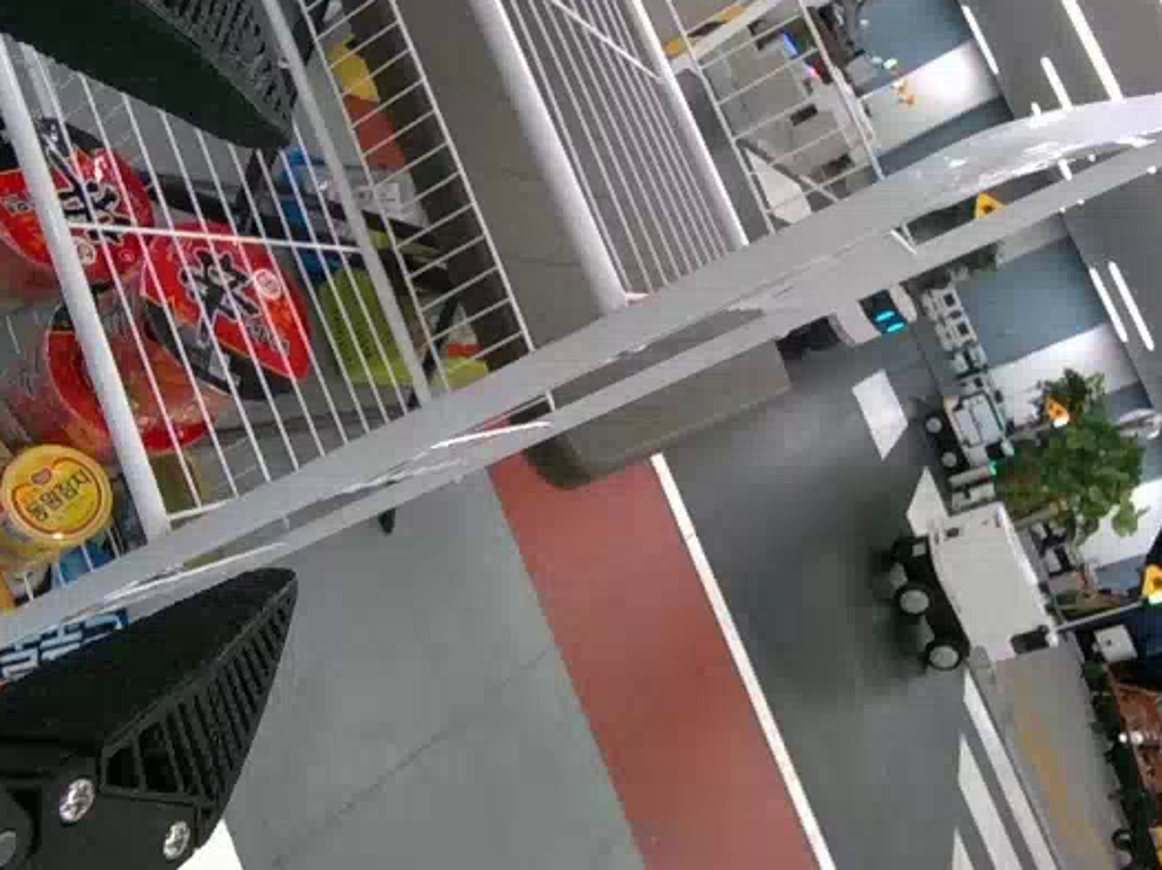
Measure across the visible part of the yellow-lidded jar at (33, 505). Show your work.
Physical span ≈ 7.1 cm
Endpoints: (5, 464), (63, 550)
Span in pixels = √((63 - 5)² + (550 - 464)²) = 104 px
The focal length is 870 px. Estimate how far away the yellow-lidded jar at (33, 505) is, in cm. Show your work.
Distance = focal length · physical span / span in pixels = 870 · 7.1 / 104 = 59.4 cm
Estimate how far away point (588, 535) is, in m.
2.235
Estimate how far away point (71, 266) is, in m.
0.443
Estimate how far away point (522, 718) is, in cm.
169.4
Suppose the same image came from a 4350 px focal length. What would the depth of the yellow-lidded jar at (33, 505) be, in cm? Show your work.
Distance = focal length · physical span / span in pixels = 4350 · 7.1 / 104 = 297.0 cm
